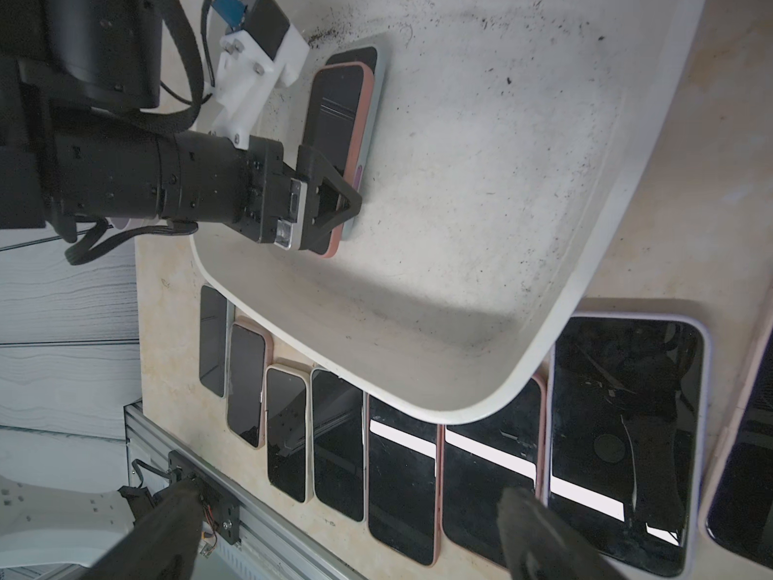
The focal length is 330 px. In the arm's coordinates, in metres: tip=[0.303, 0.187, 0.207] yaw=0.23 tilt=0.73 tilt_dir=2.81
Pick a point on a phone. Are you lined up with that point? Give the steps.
Phone: pixel (340, 423)
Going straight down, the gripper lands at: (489, 371)
Offset right in the picture ≈ -0.162 m
Offset up in the picture ≈ -0.095 m
Picture right, in the arm's axes = (cos(yaw), sin(yaw)) = (cos(0.23), sin(0.23)) = (0.974, 0.228)
Picture up, in the arm's axes = (-sin(yaw), cos(yaw)) = (-0.228, 0.974)
Move = offset right × picture right + offset up × picture up = -0.162 × (0.974, 0.228) + (-0.095) × (-0.228, 0.974) = (-0.136, -0.129) m
Target = tip + move = (0.303, 0.187) + (-0.136, -0.129) = (0.167, 0.058) m
Length of the move = √((-0.136)² + (-0.129)²) = 0.187 m
Lined up (within 0.02 m)? 0.187 ≥ 0.02, so no
